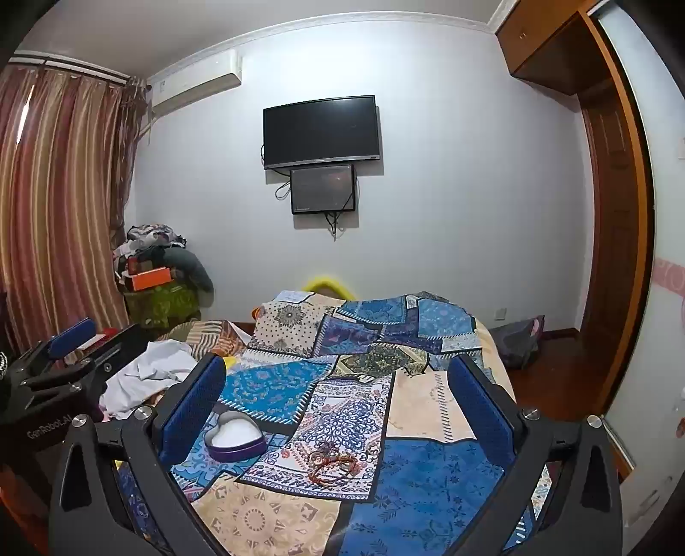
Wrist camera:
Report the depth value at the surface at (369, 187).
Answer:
Approximately 1.55 m.
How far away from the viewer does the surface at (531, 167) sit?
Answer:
Approximately 1.32 m.
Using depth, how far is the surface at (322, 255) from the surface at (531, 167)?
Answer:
Approximately 1.63 m.
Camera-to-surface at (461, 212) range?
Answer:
Approximately 1.50 m.
